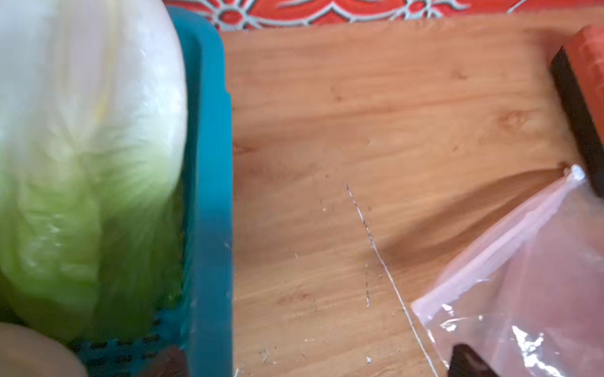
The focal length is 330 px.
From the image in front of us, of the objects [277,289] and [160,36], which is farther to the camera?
[277,289]

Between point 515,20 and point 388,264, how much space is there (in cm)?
37.2

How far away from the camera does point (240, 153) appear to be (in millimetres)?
285

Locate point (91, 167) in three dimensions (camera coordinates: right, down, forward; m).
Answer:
(-0.090, -0.009, 0.145)

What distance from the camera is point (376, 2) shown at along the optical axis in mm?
379

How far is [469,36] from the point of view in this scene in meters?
0.387

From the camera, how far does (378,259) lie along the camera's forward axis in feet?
0.854

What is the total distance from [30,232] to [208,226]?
74 mm

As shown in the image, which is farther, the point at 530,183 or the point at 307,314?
the point at 530,183

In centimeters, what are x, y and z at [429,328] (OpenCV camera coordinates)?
(9.5, 9.7, 24.3)

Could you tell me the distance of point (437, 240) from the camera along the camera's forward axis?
0.272 meters

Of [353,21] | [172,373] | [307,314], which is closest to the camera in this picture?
[172,373]

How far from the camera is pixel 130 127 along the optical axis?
0.147m

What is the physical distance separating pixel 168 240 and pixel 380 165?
19.1cm

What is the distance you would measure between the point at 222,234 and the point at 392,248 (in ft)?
0.528

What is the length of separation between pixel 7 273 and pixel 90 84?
88 mm

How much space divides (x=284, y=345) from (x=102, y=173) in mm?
154

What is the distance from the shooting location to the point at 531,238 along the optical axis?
0.283m

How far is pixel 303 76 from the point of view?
331mm

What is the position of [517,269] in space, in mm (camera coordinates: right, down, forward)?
(181, 64, 270)

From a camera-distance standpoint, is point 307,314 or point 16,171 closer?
point 16,171

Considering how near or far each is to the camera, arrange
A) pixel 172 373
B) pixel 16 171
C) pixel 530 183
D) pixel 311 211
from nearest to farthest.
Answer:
pixel 172 373, pixel 16 171, pixel 311 211, pixel 530 183

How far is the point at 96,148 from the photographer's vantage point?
0.143 m
